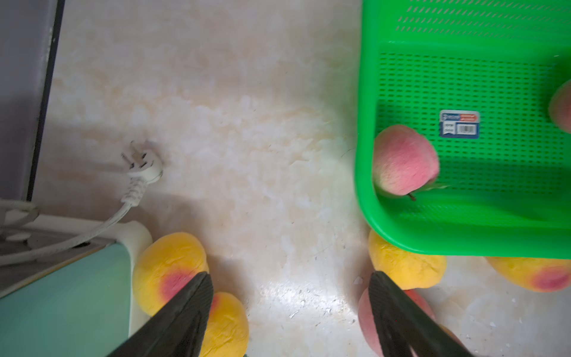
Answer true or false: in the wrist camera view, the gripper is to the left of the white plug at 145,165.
false

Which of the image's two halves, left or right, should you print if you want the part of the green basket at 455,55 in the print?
right

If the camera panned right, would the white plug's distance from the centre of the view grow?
yes

